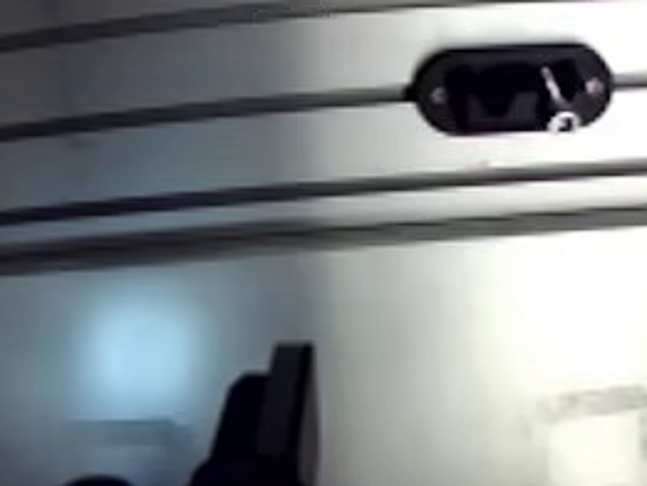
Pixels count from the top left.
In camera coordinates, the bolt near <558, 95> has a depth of 46.5 centimeters.
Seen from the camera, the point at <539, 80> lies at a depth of 47.6 centimeters.
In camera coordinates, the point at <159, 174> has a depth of 51.6 centimeters.
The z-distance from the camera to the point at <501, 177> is 51.7 centimeters.
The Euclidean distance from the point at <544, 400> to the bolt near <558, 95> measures 19.7 centimeters.
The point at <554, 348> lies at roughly 54.6 centimeters from the camera.
